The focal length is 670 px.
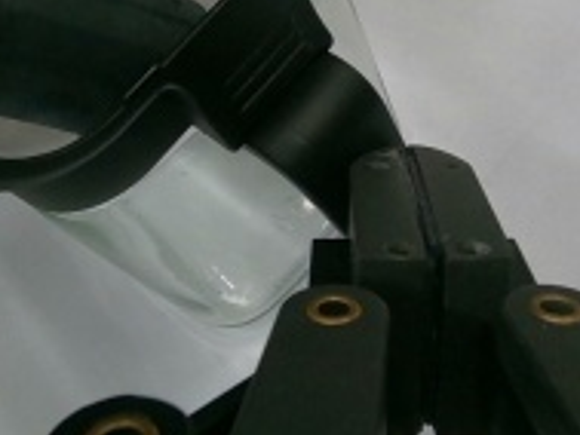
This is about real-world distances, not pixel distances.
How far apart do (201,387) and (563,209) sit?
0.096m

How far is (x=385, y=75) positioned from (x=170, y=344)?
9.4cm

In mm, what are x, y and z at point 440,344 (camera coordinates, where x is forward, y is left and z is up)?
(77, -18, -15)

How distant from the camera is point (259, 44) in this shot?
8.6cm

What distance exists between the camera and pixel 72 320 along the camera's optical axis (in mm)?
189

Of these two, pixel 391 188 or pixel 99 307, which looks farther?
pixel 99 307

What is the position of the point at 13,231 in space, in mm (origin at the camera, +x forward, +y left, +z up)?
(212, 83, -4)

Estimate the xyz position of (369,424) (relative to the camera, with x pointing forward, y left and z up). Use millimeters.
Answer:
(55, -7, -17)

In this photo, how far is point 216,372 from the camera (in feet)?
0.546

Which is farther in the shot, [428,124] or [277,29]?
[428,124]

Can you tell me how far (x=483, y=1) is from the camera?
0.189 metres

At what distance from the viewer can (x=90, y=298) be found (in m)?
0.190

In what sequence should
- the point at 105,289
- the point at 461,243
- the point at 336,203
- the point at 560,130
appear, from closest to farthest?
the point at 461,243, the point at 336,203, the point at 560,130, the point at 105,289

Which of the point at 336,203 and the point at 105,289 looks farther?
the point at 105,289

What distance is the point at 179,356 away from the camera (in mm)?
172

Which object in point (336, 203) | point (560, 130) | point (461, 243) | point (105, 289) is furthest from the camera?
point (105, 289)

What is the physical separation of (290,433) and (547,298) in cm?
3.2

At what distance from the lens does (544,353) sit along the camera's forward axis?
62mm

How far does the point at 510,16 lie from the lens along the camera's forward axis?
0.183 metres

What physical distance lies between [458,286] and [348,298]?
0.043 feet

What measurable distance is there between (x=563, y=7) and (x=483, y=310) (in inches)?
5.34

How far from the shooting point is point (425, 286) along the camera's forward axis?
0.076 meters
